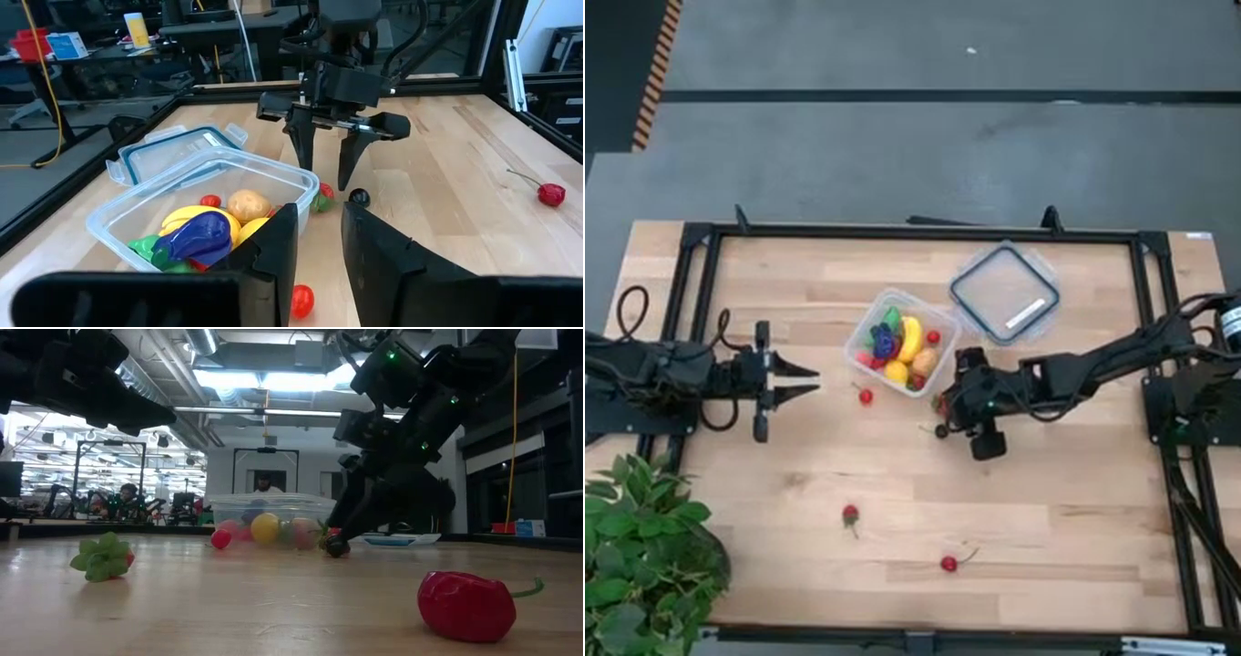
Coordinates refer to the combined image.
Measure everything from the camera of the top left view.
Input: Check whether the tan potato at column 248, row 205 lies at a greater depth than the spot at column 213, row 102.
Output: No.
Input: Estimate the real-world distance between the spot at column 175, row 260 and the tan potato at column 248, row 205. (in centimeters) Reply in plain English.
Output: Between the spot at column 175, row 260 and the tan potato at column 248, row 205, the distance is 9.5 centimeters.
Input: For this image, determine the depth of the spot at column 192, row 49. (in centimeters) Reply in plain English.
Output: The camera sees the spot at column 192, row 49 at a depth of 104.5 centimeters.
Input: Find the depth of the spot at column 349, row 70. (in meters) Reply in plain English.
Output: In this image, the depth of the spot at column 349, row 70 is roughly 0.287 meters.
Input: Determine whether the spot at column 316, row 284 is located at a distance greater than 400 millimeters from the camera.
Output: No.
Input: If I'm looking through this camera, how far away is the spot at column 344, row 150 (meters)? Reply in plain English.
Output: The spot at column 344, row 150 lies at roughly 0.358 meters from the camera.
